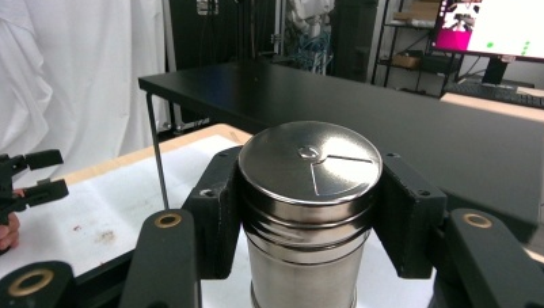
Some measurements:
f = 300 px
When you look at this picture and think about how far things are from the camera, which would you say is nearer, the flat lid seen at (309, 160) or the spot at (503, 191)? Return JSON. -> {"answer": "flat lid seen at (309, 160)"}
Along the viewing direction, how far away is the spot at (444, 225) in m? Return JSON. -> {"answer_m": 0.070}
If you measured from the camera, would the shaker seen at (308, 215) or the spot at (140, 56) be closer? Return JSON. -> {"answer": "shaker seen at (308, 215)"}
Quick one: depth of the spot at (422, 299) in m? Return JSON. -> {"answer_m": 0.348}
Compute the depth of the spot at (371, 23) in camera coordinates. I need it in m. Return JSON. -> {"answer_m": 2.313}
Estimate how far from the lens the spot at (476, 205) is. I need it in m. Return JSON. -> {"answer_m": 0.159}
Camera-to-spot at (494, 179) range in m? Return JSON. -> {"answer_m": 0.180}
